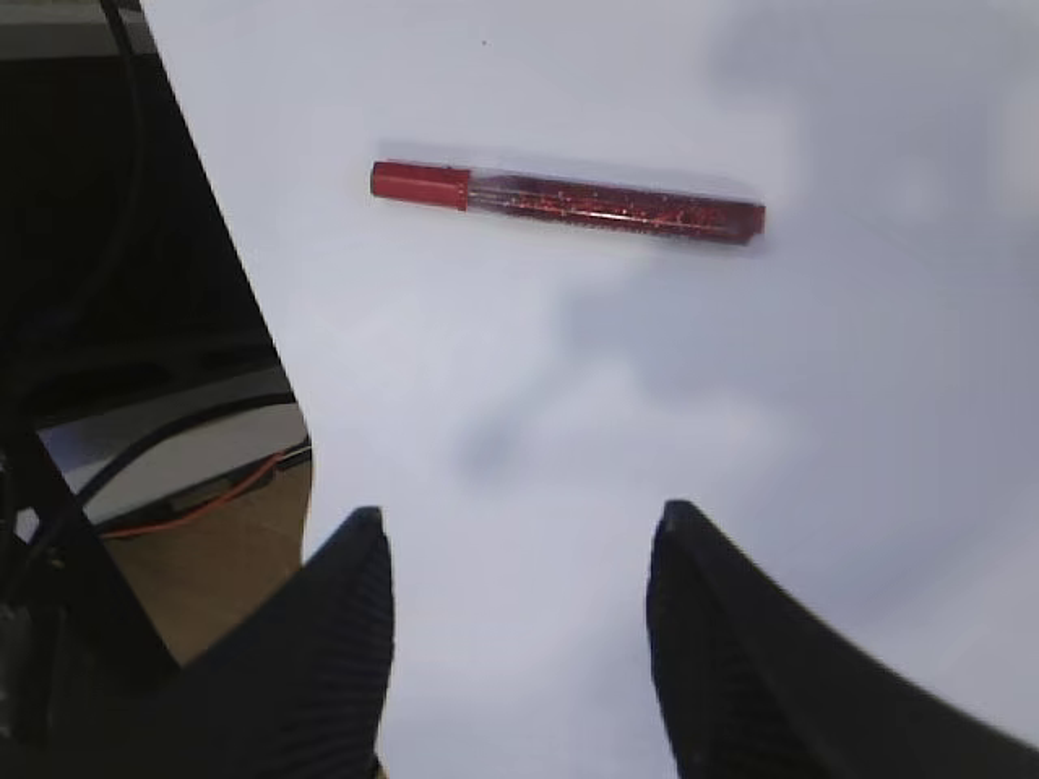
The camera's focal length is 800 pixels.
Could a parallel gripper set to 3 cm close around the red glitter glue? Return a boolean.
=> true
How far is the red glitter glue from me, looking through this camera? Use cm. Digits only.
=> 26
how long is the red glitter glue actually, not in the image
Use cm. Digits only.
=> 13
